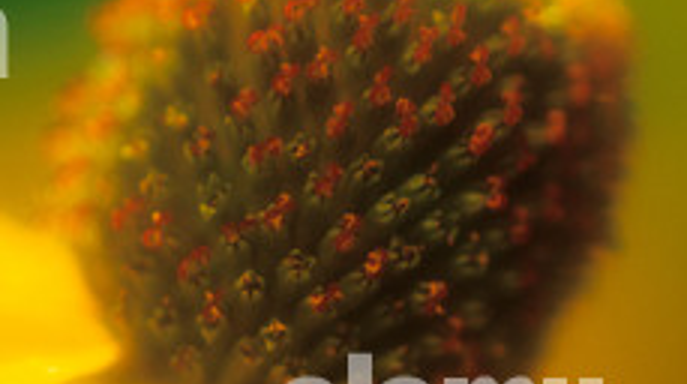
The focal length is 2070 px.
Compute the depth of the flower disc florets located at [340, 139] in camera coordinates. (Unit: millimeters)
~71 mm
